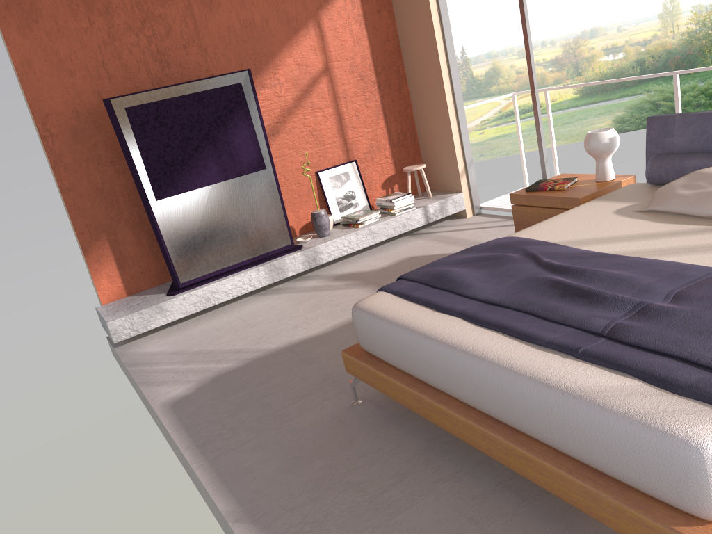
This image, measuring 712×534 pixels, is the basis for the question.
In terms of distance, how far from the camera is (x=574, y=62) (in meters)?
21.2

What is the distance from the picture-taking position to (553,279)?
260 cm

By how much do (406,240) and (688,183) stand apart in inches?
121

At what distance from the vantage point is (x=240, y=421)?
3.32m

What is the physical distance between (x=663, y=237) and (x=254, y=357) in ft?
8.38

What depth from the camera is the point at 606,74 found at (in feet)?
69.4

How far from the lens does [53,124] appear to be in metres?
4.80

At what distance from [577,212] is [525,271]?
104 cm

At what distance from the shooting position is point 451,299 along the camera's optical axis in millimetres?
2746

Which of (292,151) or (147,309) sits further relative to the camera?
(292,151)

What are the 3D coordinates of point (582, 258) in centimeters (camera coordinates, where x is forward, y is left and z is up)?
(283, -104, 4)

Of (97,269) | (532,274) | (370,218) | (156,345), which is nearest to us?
(532,274)

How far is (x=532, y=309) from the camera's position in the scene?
2.42m

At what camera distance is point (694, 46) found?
2050 cm

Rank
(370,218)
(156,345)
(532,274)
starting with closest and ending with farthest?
(532,274), (156,345), (370,218)

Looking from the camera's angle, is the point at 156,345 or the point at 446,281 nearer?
the point at 446,281

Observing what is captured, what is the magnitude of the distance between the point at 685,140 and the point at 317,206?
10.1ft

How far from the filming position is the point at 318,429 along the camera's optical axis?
121 inches

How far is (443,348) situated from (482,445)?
0.38 meters

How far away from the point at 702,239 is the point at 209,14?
428 cm

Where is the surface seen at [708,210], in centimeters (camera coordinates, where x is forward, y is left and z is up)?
(299, -171, 27)

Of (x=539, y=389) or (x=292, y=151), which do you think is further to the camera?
(x=292, y=151)

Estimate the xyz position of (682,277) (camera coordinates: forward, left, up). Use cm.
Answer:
(241, -127, -4)
